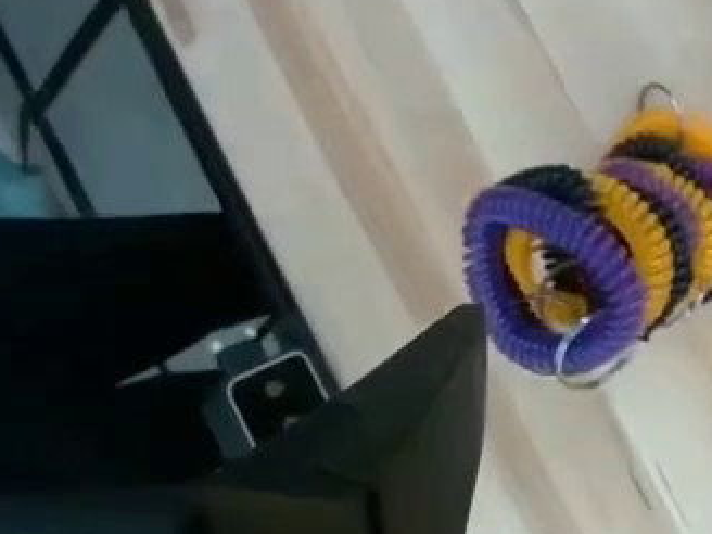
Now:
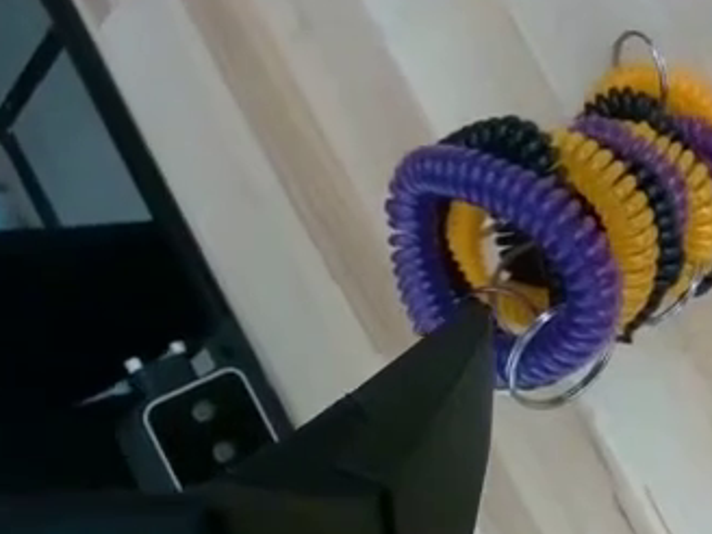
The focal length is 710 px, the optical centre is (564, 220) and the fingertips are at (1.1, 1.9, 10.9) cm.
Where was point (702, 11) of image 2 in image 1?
out of view
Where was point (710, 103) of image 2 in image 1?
out of view
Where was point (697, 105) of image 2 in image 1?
[708, 147]
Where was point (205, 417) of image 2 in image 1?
[276, 394]
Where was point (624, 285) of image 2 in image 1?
[647, 298]
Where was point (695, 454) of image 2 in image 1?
[698, 434]
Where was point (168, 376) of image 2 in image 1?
[245, 357]
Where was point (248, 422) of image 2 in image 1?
[310, 400]
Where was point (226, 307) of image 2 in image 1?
[290, 297]
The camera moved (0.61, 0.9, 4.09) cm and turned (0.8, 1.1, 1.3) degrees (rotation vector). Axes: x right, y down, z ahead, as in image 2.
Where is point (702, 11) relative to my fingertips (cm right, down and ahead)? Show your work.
Match in image 1: out of view, so can't triangulate
Depth by eye ≈ 19.2 cm
Right of the camera = (x − centre x) × depth / focal length = (702 − 564) × 19.2 / 710 = 3.7 cm
Down from the camera = (y − centre y) × depth / focal length = (11 − 220) × 19.2 / 710 = -5.7 cm
Offset = (right, down, depth) − fingertips = (3.7, -5.7, 19.2) − (1.1, 1.9, 10.9) = (2.6, -7.6, 8.3) cm
Between the fingers? no
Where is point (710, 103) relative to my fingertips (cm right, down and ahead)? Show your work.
Match in image 1: out of view, so can't triangulate
Depth by eye ≈ 18.8 cm
Right of the camera = (x − centre x) × depth / focal length = (710 − 564) × 18.8 / 710 = 3.9 cm
Down from the camera = (y − centre y) × depth / focal length = (103 − 220) × 18.8 / 710 = -3.1 cm
Offset = (right, down, depth) − fingertips = (3.9, -3.1, 18.8) − (1.1, 1.9, 10.9) = (2.8, -5.0, 7.9) cm
Between the fingers? no
